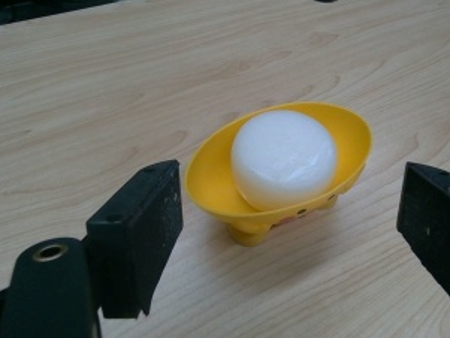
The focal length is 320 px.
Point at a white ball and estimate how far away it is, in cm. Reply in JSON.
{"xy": [283, 157], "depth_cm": 18.8}
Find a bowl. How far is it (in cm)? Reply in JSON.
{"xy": [349, 133], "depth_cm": 22.5}
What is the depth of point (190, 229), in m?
0.227
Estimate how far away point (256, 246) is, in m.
0.222
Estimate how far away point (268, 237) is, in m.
0.226
